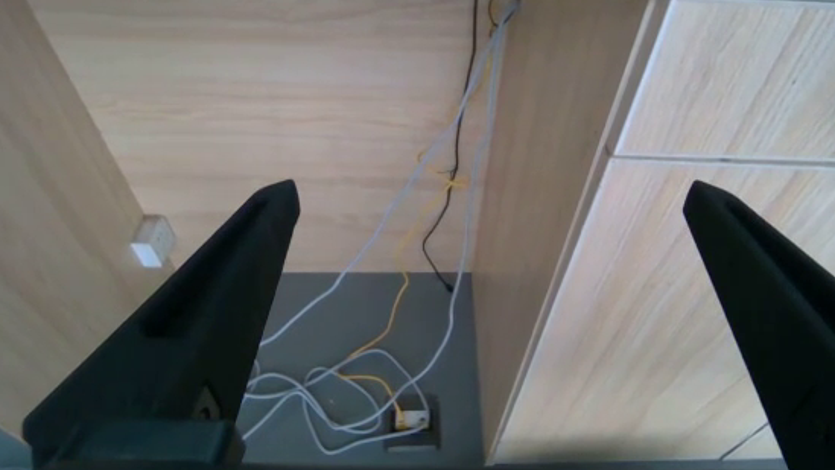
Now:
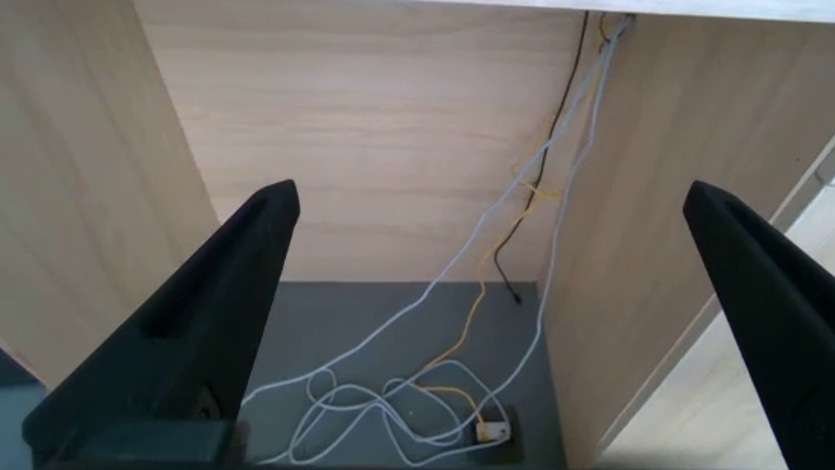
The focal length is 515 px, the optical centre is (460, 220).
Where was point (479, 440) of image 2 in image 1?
[397, 428]
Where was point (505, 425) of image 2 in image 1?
[425, 413]
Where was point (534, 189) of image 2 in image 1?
[451, 178]
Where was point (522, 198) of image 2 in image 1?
[443, 187]
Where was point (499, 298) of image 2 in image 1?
[428, 289]
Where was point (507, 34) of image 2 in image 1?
[400, 19]
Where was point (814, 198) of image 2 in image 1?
[605, 171]
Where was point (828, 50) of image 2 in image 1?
[610, 21]
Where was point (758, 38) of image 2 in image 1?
[578, 13]
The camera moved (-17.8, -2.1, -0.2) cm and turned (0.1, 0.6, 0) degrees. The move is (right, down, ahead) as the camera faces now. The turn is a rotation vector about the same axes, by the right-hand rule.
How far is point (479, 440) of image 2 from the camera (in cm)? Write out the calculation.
In image 1: (397, 428)
Lens distortion: small
Corrected for the turn = (397, 428) rotated by (-0.1, -0.6, 0) degrees = (391, 429)
Disparity in x = 391 - 479 = -88 px
Pixels from centre = 391 - 460 = -69 px
Depth = (focal length * move right - pixels from centre * move ahead) / disparity = (515 * (-17.8) - (-69) * (-0.2)) / (-88) = (-9167 - 13.8) / (-88) = -9180.8 / (-88) = 104.3 cm
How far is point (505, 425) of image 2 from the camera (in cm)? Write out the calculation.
In image 1: (425, 413)
Lens distortion: small
Corrected for the turn = (425, 413) rotated by (-0.1, -0.6, 0) degrees = (420, 414)
Disparity in x = 420 - 505 = -85 px
Pixels from centre = 420 - 460 = -40 px
Depth = (focal length * move right - pixels from centre * move ahead) / disparity = (515 * (-17.8) - (-40) * (-0.2)) / (-85) = (-9167 - 8) / (-85) = -9175 / (-85) = 107.9 cm
